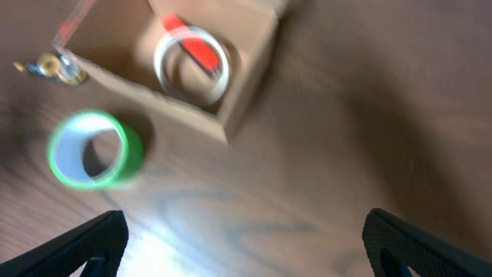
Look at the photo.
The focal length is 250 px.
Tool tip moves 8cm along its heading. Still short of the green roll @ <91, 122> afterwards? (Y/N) Y
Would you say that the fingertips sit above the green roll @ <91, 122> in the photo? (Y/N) N.
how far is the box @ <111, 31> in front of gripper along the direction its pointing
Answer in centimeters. Still 26.5cm.
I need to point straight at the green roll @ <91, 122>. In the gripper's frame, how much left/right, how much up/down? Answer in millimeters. Move 187mm left and 38mm down.
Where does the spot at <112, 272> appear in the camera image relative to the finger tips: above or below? The spot at <112, 272> appears below the finger tips in the camera image.
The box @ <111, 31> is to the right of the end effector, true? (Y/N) N
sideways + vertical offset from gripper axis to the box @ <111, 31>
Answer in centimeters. Move the gripper 16.7cm left and 6.3cm up.
